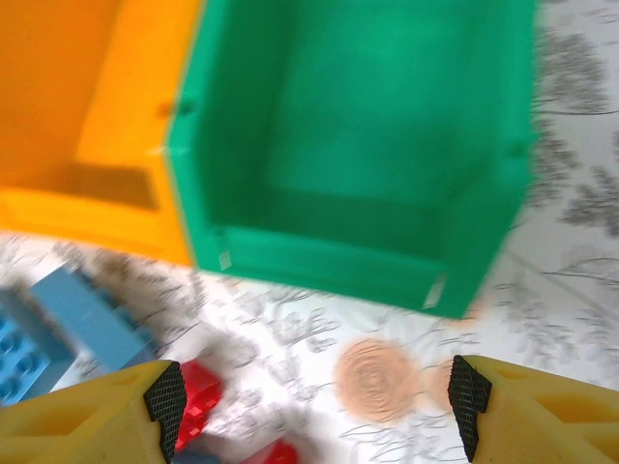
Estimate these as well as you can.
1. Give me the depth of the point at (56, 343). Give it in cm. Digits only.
21.0
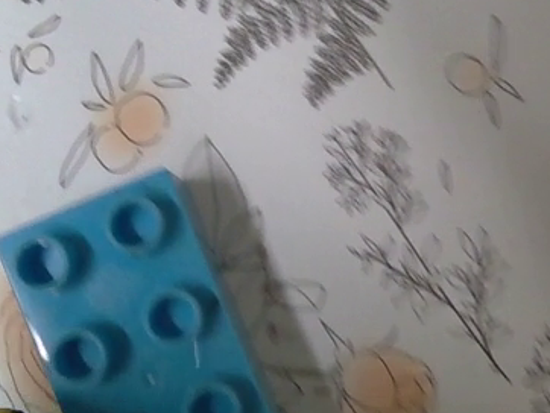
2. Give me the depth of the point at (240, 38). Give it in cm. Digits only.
12.1
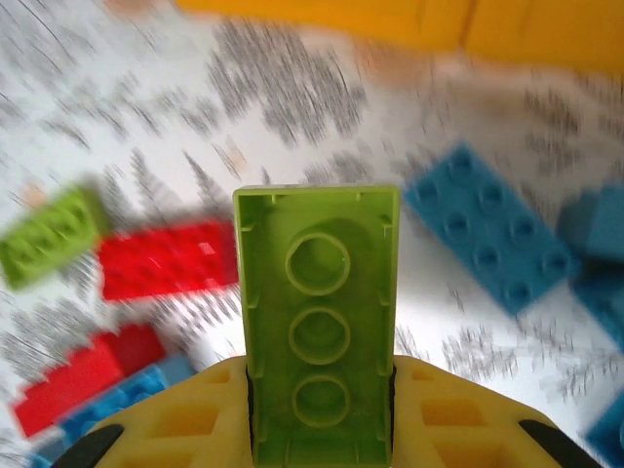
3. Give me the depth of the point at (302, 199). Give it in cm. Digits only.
8.3
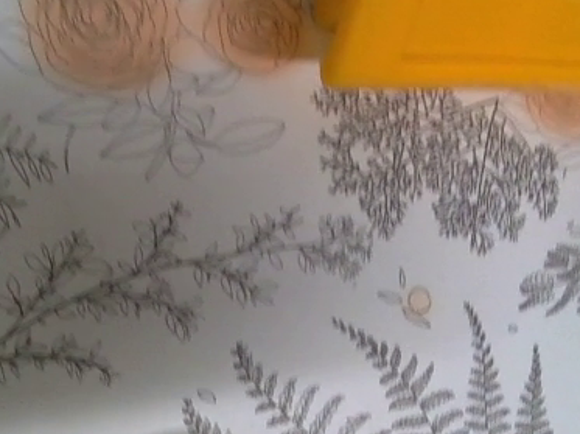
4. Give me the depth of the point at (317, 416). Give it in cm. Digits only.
16.4
